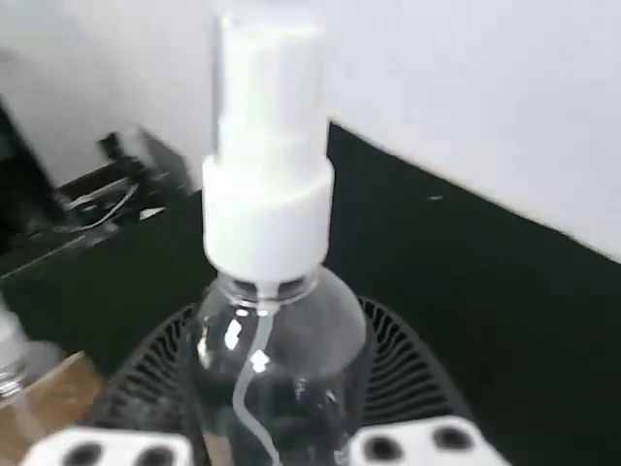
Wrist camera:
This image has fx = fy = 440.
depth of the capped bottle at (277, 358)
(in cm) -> ~9.2 cm
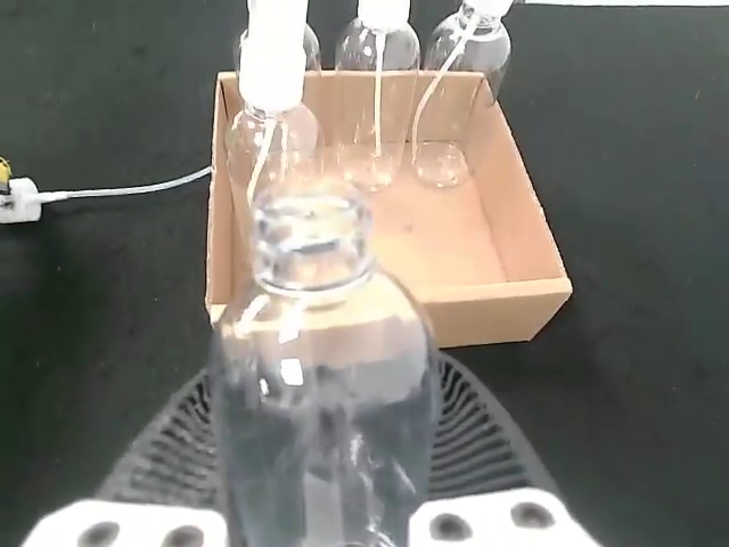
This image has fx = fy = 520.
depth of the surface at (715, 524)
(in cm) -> ~21.8 cm
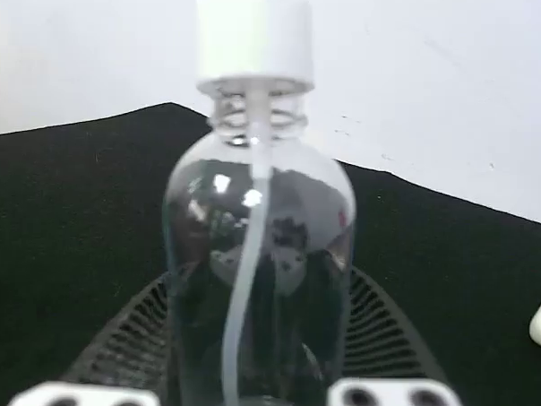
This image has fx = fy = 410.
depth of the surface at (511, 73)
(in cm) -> ~28.6 cm
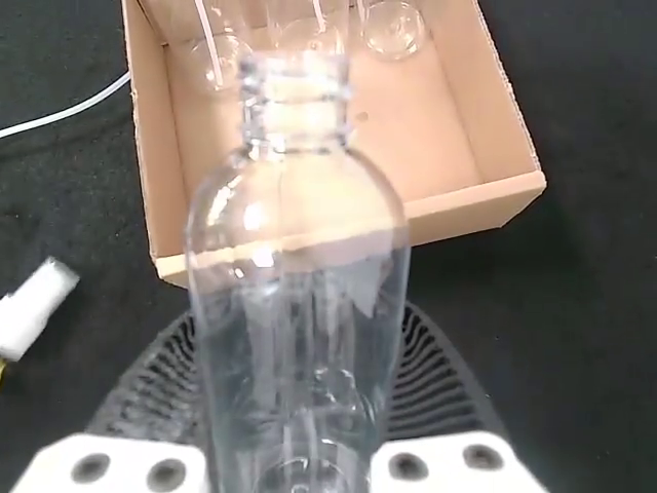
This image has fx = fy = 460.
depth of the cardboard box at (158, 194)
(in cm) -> ~19.5 cm
